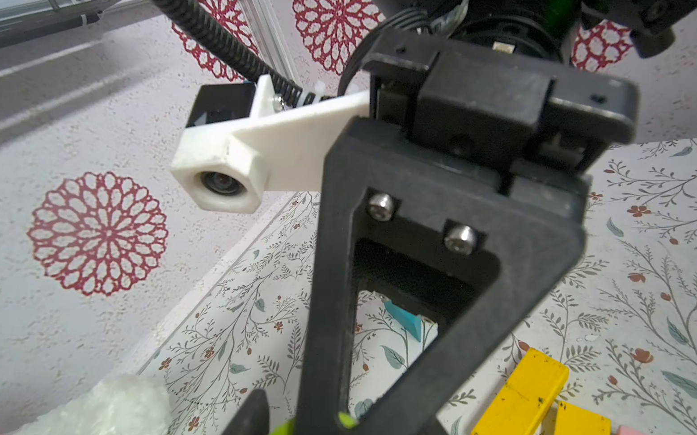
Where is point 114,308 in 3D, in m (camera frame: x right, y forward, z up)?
(-0.347, 0.427, -0.128)

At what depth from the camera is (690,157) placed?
381 millimetres

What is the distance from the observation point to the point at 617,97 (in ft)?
0.214

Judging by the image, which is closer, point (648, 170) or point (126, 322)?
point (648, 170)

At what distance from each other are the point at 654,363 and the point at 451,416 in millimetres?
161

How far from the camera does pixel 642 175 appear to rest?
38.7cm

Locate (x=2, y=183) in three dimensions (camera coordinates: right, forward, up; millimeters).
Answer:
(-407, 339, 37)

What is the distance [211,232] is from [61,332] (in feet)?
0.802

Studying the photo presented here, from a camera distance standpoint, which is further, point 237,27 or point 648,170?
point 237,27

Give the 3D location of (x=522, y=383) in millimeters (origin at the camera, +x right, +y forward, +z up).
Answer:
(141, 242, -127)

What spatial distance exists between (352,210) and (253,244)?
0.571 m

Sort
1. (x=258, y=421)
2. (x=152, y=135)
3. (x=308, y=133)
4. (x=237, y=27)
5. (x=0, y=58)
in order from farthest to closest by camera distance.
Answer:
(x=237, y=27) → (x=152, y=135) → (x=0, y=58) → (x=308, y=133) → (x=258, y=421)

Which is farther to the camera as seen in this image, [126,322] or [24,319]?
[126,322]

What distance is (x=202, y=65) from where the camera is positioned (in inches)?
21.22

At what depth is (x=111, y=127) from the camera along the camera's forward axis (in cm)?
42.9

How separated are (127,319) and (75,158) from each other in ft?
0.744

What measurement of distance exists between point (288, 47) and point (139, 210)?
1.368 feet

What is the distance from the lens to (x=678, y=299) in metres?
0.266

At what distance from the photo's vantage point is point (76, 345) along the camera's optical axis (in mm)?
389

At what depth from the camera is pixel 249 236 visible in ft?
2.005

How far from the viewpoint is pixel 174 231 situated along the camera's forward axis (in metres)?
0.498

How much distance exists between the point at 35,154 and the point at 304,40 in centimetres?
46.7

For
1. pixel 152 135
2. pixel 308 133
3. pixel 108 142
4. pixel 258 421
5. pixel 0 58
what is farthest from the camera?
pixel 152 135
